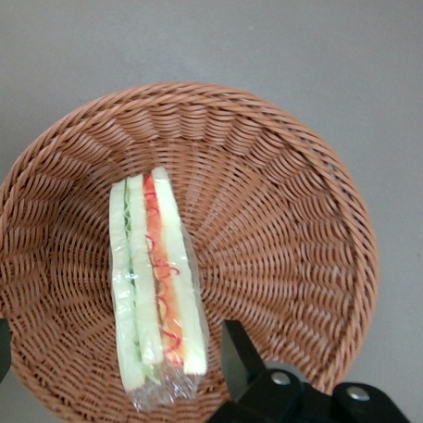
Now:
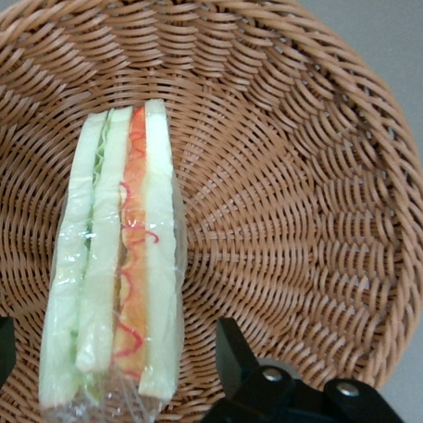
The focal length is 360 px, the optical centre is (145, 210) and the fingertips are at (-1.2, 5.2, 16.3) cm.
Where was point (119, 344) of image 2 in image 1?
[166, 344]
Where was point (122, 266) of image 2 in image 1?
[158, 294]
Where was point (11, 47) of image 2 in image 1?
[53, 153]
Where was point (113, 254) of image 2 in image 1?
[151, 287]
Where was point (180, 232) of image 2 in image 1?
[193, 264]
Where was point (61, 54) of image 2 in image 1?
[86, 148]
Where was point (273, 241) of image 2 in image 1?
[264, 250]
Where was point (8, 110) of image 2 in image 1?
[54, 191]
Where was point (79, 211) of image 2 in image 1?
[122, 260]
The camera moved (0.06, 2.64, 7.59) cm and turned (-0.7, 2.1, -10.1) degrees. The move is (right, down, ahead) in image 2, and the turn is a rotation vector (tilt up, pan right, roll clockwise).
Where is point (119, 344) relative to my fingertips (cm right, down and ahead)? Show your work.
Match in image 1: (166, 344)
Lens distortion: small, but the shift is too small to rely on once the turn is undone
Estimated depth ≈ 12.8 cm
Right of the camera = (x - centre x) * depth / focal length = (119 - 145) * 12.8 / 360 = -0.9 cm
Down from the camera = (y - centre y) * depth / focal length = (344 - 210) * 12.8 / 360 = 4.8 cm
Offset = (right, down, depth) - fingertips = (-0.9, 4.8, 12.8) - (-1.2, 5.2, 16.3) = (0.3, -0.4, -3.5) cm
Between the fingers? maybe
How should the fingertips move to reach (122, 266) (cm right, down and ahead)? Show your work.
Match in image 1: (158, 294)
Lens distortion: small
Corrected for the turn = (158, 294) rotated by (0.7, -2.1, 10.1) degrees = (130, 289)
Disparity in y = 289 - 266 = 23 px
Pixels from centre = 289 - 210 = 79 px
Depth = (focal length * move down - pixels from centre * move ahead) / disparity = (360 * 2.64 - 79 * 7.59) / 23 = (950.4 - 599.61) / 23 = 350.79 / 23 = 15.3 cm
Right of the camera = (x - centre x) * depth / focal length = (122 - 145) * 15.3 / 360 = -1.0 cm
Down from the camera = (y - centre y) * depth / focal length = (266 - 210) * 15.3 / 360 = 2.4 cm
Offset = (right, down, depth) - fingertips = (-1.0, 2.4, 15.3) - (-1.2, 5.2, 16.3) = (0.2, -2.8, -1.0) cm
Between the fingers? no
